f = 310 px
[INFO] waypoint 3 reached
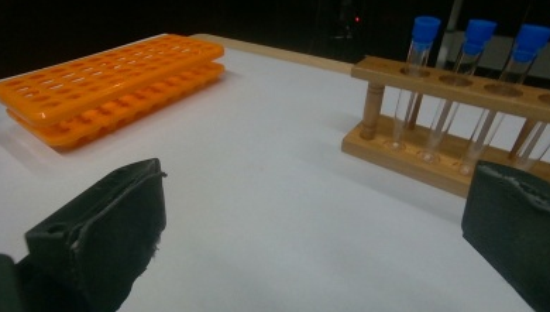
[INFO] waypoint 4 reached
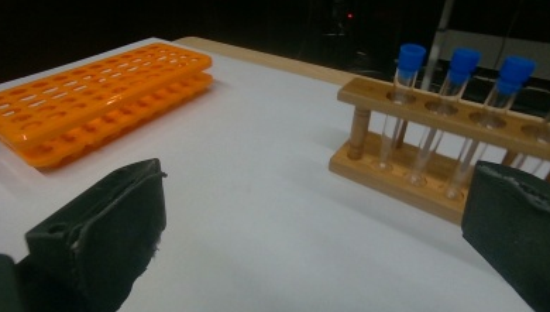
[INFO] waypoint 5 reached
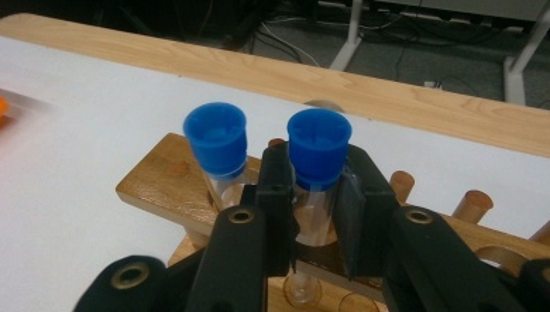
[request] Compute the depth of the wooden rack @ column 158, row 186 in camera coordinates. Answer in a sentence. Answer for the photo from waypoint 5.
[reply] The camera sees the wooden rack @ column 158, row 186 at a depth of 4.7 in.
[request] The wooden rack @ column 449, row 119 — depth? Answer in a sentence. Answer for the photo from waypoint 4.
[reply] The wooden rack @ column 449, row 119 is at a depth of 8.2 in.
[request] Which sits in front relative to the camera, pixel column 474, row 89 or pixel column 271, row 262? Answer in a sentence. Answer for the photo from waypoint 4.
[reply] Of the two, pixel column 474, row 89 and pixel column 271, row 262, the one nearest the camera is pixel column 271, row 262.
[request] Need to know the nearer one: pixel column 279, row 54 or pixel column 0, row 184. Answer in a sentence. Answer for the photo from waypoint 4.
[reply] Between pixel column 279, row 54 and pixel column 0, row 184, the one closer to the camera is pixel column 0, row 184.
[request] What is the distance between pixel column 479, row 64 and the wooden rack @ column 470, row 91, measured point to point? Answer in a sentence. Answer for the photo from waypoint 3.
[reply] The estimated distance from the wooden rack @ column 470, row 91 to pixel column 479, row 64 is 63.0 in.
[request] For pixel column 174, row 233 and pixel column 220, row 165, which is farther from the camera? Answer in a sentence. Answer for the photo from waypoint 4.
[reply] For pixel column 174, row 233 versus pixel column 220, row 165, the deeper object is pixel column 220, row 165.
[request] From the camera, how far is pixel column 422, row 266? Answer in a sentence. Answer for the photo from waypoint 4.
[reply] In camera coordinates, pixel column 422, row 266 has a depth of 8.4 in.
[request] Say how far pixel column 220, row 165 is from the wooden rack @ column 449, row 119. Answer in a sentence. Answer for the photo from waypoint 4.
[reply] In the real scene, pixel column 220, row 165 and the wooden rack @ column 449, row 119 are separated by 8.1 in, point to point.
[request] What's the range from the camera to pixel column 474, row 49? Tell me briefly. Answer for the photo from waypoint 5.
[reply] The depth of pixel column 474, row 49 is 60.7 in.
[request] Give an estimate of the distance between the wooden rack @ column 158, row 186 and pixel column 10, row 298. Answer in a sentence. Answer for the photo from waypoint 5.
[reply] The direct distance between the wooden rack @ column 158, row 186 and pixel column 10, row 298 works out to 5.4 in.
